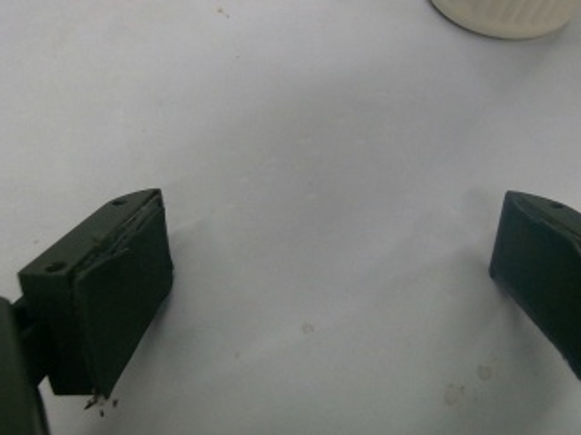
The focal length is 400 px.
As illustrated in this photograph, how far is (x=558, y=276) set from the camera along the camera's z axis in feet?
0.231

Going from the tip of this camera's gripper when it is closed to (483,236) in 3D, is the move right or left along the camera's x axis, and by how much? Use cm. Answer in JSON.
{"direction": "right", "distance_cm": 3.8}

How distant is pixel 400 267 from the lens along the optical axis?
0.102 m

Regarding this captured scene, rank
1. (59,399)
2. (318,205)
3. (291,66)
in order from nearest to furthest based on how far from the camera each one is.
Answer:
(59,399)
(318,205)
(291,66)

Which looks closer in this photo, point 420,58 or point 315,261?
point 315,261

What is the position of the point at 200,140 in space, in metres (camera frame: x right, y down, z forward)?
(-0.027, -0.023, 0.119)

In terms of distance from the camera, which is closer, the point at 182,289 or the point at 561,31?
the point at 182,289

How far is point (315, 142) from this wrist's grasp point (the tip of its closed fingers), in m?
0.026

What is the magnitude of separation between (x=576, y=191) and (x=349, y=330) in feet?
0.256

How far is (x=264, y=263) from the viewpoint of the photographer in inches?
4.06

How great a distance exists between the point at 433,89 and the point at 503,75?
0.026 meters

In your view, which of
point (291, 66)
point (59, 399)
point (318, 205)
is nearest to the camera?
point (59, 399)

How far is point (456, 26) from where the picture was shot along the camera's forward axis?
136 millimetres

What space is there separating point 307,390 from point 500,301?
53mm

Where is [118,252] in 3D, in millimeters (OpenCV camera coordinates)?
(-31, 6, 72)

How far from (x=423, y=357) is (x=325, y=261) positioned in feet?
0.109

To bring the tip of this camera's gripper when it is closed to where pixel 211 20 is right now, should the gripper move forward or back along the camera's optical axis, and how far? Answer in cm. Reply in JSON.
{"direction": "forward", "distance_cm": 2.8}

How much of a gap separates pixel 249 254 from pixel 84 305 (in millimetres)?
47

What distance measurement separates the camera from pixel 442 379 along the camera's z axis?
0.091m

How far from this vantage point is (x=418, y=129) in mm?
119

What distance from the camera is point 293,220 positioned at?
10.8cm

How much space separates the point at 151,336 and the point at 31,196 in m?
0.054

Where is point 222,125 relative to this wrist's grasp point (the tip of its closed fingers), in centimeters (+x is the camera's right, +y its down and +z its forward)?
(-3.5, -3.0, 1.0)

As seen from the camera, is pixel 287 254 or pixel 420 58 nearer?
pixel 287 254

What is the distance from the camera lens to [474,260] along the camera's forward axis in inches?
4.03

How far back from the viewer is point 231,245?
10.5 centimetres

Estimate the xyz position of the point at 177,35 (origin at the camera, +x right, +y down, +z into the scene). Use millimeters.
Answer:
(-39, -63, 136)
